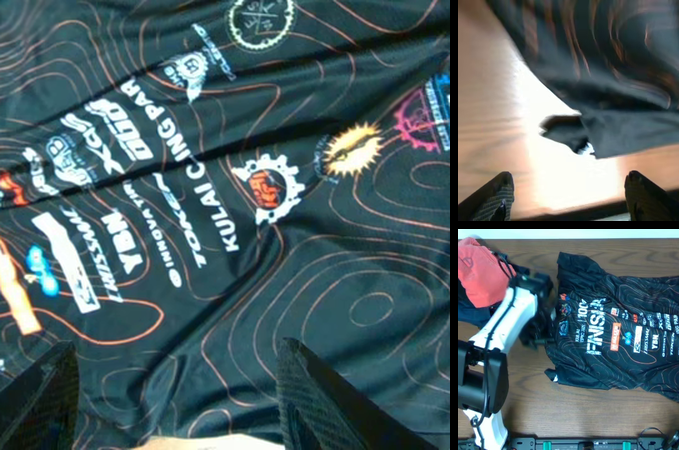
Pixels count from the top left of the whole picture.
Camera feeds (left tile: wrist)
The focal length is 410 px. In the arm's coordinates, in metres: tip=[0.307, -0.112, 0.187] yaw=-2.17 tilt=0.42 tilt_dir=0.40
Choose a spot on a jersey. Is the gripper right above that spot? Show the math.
Jersey: pixel (217, 188)
Where the gripper would land: (279, 218)
Error right in the image ≈ -0.045 m
Error up in the image ≈ 0.019 m
Image right, in the arm's axes = (cos(yaw), sin(yaw)) = (cos(-2.17), sin(-2.17)) = (-0.564, -0.826)
Image up, in the arm's axes = (-sin(yaw), cos(yaw)) = (0.826, -0.564)
Move = error right × image right + error up × image up = -0.045 × (-0.564, -0.826) + 0.019 × (0.826, -0.564) = (0.041, 0.026) m
New position = tip + move = (0.307, -0.112) + (0.041, 0.026) = (0.348, -0.086) m
Length of the move = √(0.041² + 0.026²) = 0.049 m
Lined up (within 0.02 m)? 0.049 ≥ 0.02, so no
